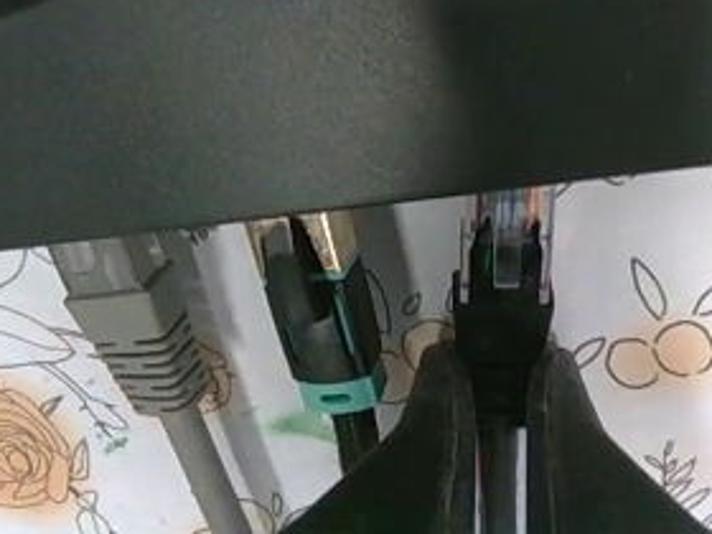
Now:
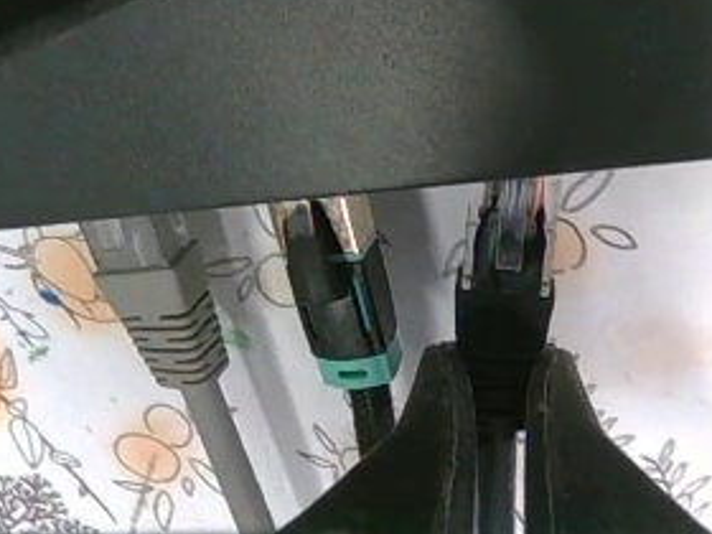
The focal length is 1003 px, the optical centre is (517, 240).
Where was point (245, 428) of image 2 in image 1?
hidden
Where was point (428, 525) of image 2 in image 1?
on the gripper
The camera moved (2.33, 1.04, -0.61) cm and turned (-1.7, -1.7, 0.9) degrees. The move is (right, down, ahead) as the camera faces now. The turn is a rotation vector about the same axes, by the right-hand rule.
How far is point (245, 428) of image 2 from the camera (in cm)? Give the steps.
Match in image 1: hidden, so can't triangulate
Estimated depth ~ 18.0 cm
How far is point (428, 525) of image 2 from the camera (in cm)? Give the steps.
Match in image 1: it moves with the camera, so can't triangulate
Estimated depth ~ 8.2 cm
